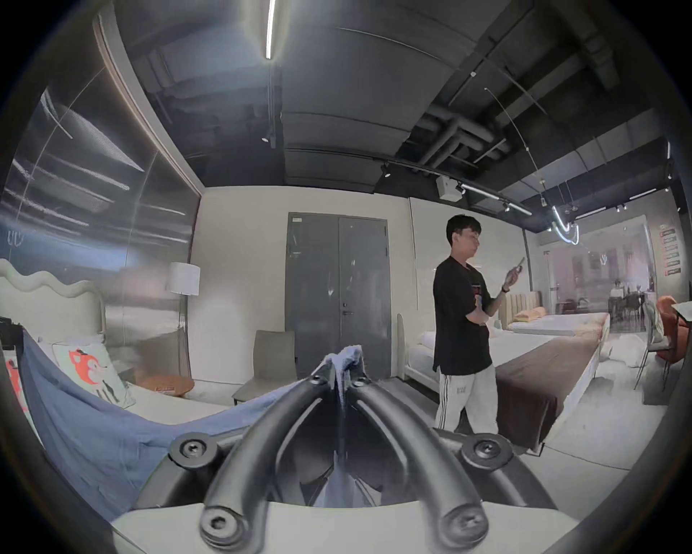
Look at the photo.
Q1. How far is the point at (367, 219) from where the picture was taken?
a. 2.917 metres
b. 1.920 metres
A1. a. 2.917 metres

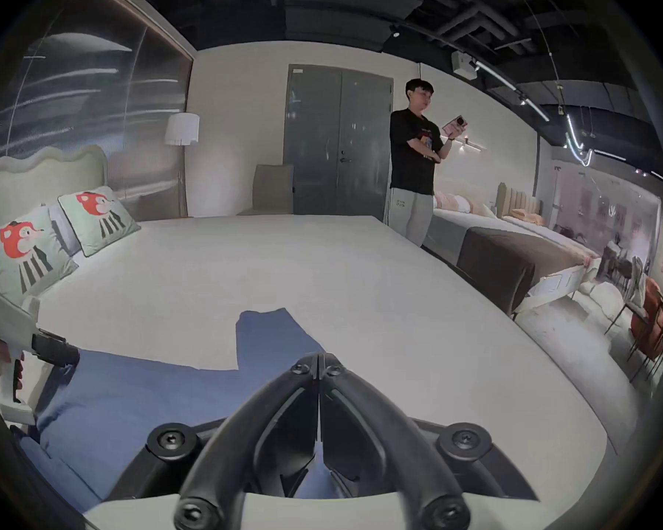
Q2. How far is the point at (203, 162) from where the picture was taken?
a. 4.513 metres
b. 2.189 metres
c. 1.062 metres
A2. b. 2.189 metres

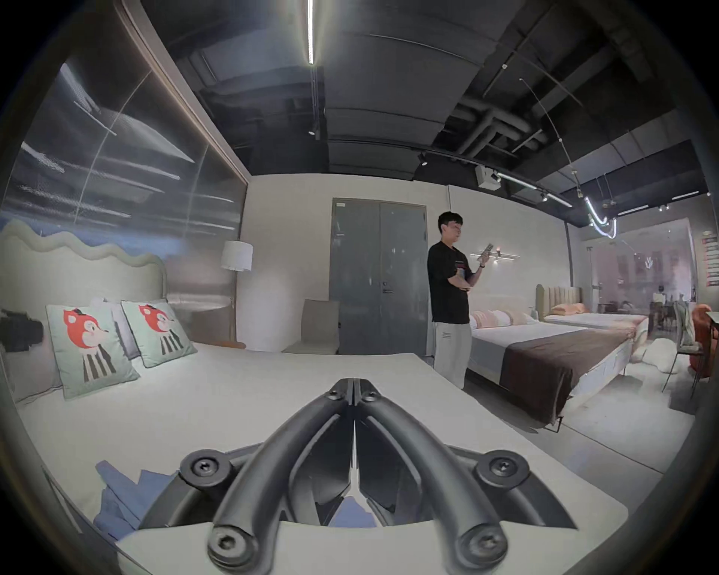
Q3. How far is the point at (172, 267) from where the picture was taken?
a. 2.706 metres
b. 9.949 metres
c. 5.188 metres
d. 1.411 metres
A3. d. 1.411 metres

